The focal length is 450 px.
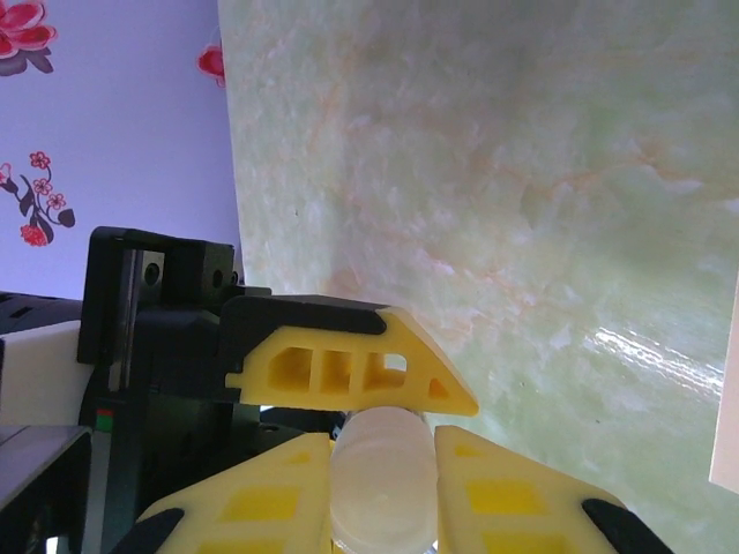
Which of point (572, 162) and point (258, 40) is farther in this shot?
point (258, 40)

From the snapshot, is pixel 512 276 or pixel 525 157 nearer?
pixel 525 157

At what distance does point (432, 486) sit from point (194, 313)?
67 millimetres

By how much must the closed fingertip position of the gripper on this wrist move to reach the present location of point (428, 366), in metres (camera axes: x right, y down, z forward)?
(0.013, -0.014, 0.023)

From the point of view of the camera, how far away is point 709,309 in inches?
6.25

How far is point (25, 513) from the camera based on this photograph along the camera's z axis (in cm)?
7.3

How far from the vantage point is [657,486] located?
0.188 metres

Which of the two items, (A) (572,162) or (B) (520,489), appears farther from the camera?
(A) (572,162)

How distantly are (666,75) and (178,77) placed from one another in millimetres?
599

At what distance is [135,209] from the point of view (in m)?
0.613

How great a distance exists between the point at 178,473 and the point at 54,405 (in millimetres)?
37

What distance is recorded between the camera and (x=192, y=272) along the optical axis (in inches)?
5.19

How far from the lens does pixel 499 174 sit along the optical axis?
0.225 metres

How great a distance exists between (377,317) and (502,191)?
5.54 inches

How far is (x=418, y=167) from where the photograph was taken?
0.903 ft

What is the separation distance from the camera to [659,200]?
165 mm

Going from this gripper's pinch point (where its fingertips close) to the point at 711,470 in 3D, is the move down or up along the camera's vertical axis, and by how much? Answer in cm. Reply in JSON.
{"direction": "down", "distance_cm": 3.6}

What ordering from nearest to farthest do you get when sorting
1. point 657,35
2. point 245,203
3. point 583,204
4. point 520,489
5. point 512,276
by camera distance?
point 520,489 → point 657,35 → point 583,204 → point 512,276 → point 245,203

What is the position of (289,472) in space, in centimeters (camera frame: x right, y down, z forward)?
(-1.4, 3.2, 7.4)

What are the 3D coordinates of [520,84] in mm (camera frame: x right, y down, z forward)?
(68, -88, 205)

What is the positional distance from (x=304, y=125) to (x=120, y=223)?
0.364m

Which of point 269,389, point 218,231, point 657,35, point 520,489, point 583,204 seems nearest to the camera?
point 520,489

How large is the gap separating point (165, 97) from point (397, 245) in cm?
45.9

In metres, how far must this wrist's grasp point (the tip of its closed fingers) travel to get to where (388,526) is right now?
0.014

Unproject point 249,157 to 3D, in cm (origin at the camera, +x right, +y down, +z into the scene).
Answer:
(-14.2, -13.9, 51.9)

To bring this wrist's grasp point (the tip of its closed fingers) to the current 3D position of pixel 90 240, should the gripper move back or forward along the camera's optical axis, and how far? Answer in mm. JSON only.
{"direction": "forward", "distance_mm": 20}

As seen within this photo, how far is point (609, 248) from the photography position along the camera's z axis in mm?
186
